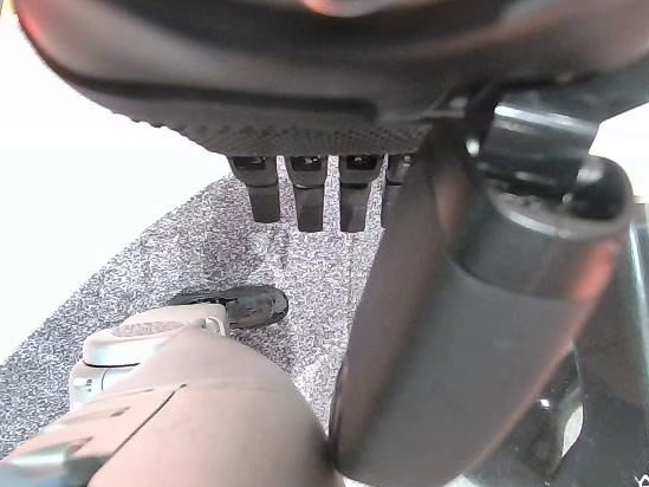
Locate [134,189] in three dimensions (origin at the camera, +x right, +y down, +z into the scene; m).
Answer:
(-0.296, -0.084, 0.559)

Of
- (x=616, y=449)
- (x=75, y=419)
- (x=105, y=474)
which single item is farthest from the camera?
(x=616, y=449)

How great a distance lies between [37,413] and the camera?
0.514m

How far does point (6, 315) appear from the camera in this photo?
519mm

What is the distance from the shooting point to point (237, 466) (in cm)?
10.0

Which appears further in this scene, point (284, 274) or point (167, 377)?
point (284, 274)

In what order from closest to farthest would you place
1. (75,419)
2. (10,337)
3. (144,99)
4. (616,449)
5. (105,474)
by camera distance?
(144,99), (105,474), (75,419), (616,449), (10,337)

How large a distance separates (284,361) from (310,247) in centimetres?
19.1

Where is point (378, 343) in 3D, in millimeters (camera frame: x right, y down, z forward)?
(12, 21, 77)

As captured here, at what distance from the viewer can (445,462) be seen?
0.085 meters

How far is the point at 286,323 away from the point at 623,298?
0.433m

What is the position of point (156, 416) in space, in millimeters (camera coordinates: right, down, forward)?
(-53, 54, 112)

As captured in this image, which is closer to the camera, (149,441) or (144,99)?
(144,99)

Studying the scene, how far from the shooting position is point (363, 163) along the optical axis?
0.145m

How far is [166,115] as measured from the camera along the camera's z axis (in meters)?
0.065

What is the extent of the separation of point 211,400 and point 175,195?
0.502m

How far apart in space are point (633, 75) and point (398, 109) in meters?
0.035

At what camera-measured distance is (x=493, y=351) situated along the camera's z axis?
0.064 m

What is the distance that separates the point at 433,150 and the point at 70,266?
2.045ft

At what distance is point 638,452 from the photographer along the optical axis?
32.5 centimetres

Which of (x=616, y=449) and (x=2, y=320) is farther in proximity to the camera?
(x=2, y=320)

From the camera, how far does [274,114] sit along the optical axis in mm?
63
